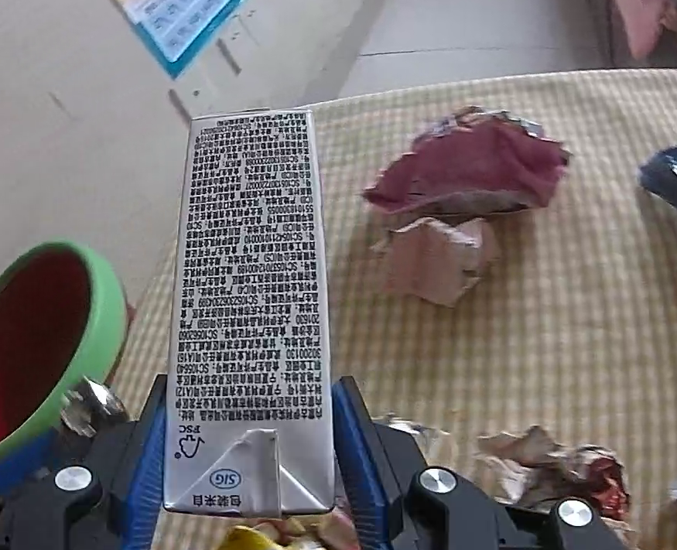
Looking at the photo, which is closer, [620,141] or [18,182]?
[620,141]

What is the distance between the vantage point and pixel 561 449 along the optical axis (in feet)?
0.593

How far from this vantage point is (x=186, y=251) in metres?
0.117

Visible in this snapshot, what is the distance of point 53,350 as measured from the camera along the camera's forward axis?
49.7cm

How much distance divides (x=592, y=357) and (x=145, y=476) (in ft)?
0.780

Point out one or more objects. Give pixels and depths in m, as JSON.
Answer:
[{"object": "milk carton", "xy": [249, 295], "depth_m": 0.112}]

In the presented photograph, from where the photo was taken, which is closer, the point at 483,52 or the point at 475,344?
the point at 475,344

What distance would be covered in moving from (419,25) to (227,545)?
149.2 centimetres

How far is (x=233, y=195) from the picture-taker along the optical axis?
0.401 feet

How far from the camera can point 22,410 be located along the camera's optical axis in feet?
1.477

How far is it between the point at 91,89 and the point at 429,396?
643 millimetres

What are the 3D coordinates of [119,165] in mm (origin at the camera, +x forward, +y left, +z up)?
(676, 339, 174)

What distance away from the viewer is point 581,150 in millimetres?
315

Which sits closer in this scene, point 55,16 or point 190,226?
point 190,226

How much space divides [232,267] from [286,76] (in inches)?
41.27

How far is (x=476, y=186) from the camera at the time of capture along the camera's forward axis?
0.287m

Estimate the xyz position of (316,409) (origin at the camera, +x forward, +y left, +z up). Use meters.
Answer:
(0.102, 0.004, -0.030)

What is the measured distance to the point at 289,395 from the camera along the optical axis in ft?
0.338
